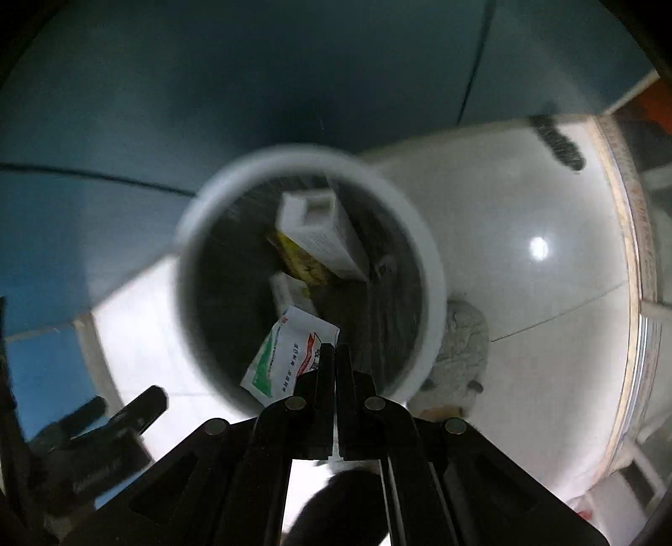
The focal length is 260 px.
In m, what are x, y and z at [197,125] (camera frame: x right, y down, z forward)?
(-0.114, -0.134, 0.166)

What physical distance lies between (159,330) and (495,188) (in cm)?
74.9

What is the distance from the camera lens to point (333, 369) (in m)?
0.10

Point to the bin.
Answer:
(435, 273)

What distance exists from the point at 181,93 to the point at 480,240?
392mm

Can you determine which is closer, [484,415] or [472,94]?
[472,94]

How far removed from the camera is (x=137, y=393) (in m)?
0.61

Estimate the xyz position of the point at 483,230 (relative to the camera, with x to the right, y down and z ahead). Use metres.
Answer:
(0.220, -0.081, 0.333)

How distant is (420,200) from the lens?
351 mm

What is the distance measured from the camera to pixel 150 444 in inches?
25.63

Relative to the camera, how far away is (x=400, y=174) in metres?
0.35

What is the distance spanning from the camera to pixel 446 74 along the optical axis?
17.1cm

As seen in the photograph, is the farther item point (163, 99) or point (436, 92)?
point (436, 92)

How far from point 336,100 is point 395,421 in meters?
0.25

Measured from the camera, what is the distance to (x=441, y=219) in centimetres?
34.8

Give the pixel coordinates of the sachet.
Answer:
(286, 355)

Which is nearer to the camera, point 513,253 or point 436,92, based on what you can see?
point 436,92

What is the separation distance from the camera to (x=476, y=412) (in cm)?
33.8

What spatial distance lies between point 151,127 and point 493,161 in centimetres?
43.0
